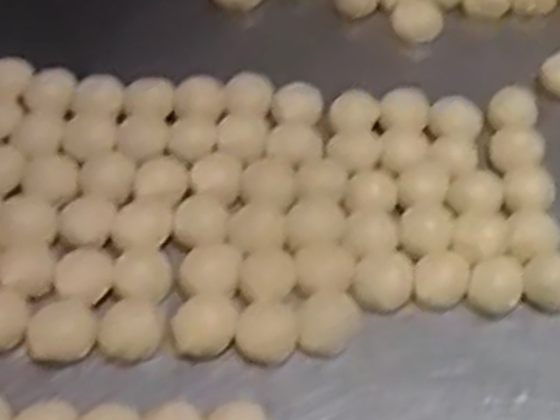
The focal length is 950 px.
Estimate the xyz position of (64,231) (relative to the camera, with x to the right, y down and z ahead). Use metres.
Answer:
(-0.158, 0.015, 0.737)

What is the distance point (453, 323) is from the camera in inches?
27.24

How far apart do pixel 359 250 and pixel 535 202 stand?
0.148m

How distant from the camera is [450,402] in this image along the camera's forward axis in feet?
2.154

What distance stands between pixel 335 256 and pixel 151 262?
0.135m

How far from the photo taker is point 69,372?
690mm

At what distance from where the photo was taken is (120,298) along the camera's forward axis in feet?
2.304

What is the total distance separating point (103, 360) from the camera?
0.691m

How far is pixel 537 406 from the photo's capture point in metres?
0.649

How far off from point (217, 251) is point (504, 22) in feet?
1.194

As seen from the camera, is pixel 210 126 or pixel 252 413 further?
pixel 210 126

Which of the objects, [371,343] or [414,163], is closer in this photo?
[371,343]

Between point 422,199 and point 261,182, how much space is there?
0.420 ft

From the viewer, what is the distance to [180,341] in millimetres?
688

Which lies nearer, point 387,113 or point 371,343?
point 371,343

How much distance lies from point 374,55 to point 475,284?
27.6cm

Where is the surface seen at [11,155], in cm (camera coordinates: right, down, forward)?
(-20.7, -4.3, 77.4)

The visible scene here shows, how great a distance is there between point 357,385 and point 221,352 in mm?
99

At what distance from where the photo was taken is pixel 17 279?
2.341 feet

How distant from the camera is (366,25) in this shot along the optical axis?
0.881 metres

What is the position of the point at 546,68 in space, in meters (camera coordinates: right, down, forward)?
(0.238, -0.126, 0.821)
